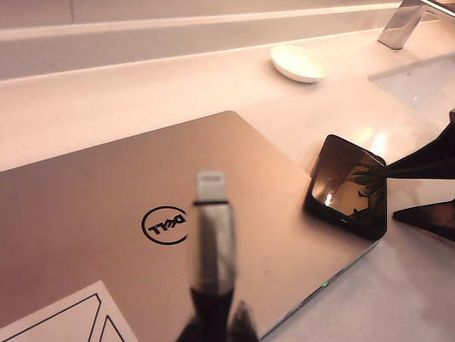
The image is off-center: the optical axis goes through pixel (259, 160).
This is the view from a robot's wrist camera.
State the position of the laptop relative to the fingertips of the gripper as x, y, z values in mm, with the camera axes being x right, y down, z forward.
(-116, 6, 214)
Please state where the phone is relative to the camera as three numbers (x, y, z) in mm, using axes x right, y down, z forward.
(87, 35, 388)
